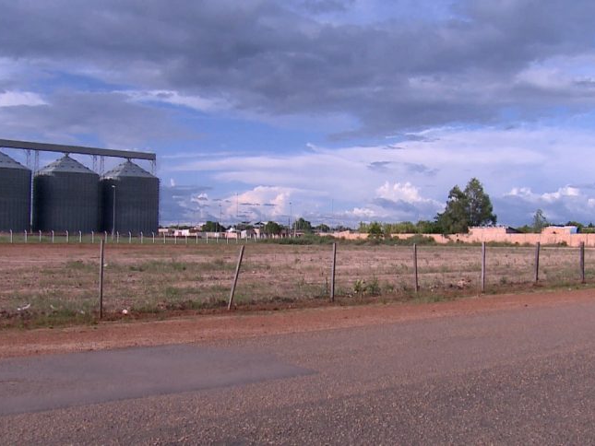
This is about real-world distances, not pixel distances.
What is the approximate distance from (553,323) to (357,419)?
30.5 ft

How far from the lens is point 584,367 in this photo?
9988mm

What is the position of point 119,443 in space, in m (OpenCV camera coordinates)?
(-1.60, 1.99, 6.36)

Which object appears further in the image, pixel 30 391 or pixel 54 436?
pixel 30 391

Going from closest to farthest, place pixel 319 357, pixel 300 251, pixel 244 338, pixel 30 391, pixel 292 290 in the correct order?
1. pixel 30 391
2. pixel 319 357
3. pixel 244 338
4. pixel 292 290
5. pixel 300 251

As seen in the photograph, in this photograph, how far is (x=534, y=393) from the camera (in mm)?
8367

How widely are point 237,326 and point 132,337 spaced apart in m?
2.55

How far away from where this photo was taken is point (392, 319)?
1633 centimetres

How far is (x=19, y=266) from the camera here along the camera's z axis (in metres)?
33.8

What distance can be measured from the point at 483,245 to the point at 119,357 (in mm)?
17174

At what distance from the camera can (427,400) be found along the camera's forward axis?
7.95 m

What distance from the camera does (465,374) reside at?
9.40 metres

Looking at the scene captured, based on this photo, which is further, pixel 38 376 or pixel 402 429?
pixel 38 376

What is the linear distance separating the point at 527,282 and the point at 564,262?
19764mm

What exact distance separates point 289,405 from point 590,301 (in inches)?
622

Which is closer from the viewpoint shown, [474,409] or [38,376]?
[474,409]

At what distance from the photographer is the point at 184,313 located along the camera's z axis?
17132 mm

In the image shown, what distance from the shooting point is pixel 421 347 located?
11.7 m

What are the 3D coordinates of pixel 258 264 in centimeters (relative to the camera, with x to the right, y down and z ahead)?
(-214, 227, 3889)

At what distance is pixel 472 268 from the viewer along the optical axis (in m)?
39.2

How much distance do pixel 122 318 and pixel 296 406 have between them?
30.6 feet

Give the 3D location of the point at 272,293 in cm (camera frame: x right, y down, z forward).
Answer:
(-78, 223, 2217)

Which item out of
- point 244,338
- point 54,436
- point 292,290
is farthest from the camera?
point 292,290
